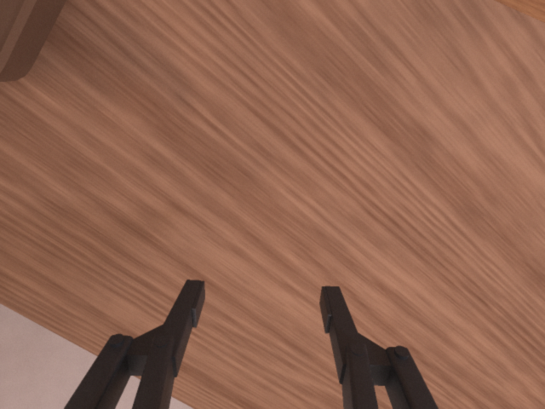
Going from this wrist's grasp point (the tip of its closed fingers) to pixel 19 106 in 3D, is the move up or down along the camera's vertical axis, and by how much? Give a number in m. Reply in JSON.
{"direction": "up", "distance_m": 0.123}

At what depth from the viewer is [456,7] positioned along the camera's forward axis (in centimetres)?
24.3

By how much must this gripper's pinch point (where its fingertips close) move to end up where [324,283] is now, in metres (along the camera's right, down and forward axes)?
(0.060, 0.045, 0.197)

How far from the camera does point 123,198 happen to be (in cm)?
30.3

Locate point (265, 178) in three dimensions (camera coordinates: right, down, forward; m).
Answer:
(-0.007, -0.024, 0.295)

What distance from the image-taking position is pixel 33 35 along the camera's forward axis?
0.236m

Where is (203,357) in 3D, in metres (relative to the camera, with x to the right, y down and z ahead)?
(-0.082, 0.183, 0.380)

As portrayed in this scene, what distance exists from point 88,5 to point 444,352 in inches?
19.47

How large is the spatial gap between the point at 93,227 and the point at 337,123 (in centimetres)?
25.5

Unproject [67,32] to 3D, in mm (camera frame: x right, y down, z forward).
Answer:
(-161, -135, 250)

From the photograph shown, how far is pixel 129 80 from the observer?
26.3cm

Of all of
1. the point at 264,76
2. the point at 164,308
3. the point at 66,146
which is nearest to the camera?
the point at 264,76

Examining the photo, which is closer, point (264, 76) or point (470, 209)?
point (264, 76)

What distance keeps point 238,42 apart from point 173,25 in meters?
0.052

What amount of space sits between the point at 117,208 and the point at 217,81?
0.155 meters

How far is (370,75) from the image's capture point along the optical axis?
262 millimetres

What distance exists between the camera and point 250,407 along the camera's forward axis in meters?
0.414

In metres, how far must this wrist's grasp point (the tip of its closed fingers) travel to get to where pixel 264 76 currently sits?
0.188

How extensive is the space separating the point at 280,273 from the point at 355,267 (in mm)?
79

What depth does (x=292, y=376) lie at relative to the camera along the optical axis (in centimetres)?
39.2

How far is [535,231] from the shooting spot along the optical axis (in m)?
0.316

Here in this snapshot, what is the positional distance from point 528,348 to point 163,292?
429 mm

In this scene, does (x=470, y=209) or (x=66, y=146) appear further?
(x=470, y=209)

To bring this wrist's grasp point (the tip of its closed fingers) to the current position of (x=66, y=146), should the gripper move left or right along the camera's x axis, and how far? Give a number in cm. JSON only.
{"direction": "left", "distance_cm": 18.0}

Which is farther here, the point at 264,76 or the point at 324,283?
the point at 324,283

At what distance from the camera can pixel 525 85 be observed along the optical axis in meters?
0.265

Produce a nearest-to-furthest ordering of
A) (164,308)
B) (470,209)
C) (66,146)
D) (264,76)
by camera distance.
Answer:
(264,76)
(66,146)
(470,209)
(164,308)
